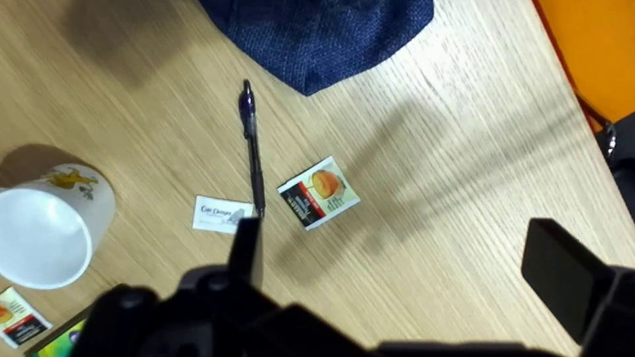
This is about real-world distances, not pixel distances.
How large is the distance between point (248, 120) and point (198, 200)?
10.0 cm

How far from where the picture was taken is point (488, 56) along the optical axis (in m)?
0.441

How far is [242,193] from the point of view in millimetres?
485

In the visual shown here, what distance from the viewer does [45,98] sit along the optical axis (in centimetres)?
44.6

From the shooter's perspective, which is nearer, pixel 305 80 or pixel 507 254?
pixel 305 80

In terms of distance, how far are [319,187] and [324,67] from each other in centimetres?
11.7

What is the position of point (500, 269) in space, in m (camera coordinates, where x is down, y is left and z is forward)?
(0.097, -0.195, 0.527)

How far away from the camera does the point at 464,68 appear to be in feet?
1.459

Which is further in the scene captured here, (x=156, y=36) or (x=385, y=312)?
(x=385, y=312)

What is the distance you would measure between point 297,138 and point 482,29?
0.190 meters

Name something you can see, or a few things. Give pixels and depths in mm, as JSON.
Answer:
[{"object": "dark pen", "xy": [252, 146], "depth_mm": 462}, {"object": "white cup", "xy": [37, 236], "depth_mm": 447}, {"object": "white card", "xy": [220, 214], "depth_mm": 492}, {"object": "tea packet", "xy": [320, 193], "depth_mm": 484}]

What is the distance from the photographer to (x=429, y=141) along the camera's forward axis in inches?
18.52

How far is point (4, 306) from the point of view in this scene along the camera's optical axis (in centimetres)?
53.6

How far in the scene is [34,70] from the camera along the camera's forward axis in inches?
17.21

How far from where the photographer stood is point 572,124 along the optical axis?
467mm

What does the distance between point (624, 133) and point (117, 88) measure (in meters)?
1.482

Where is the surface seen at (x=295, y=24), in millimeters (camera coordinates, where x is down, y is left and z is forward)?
(-127, 18, 403)

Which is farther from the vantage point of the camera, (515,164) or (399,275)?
(399,275)
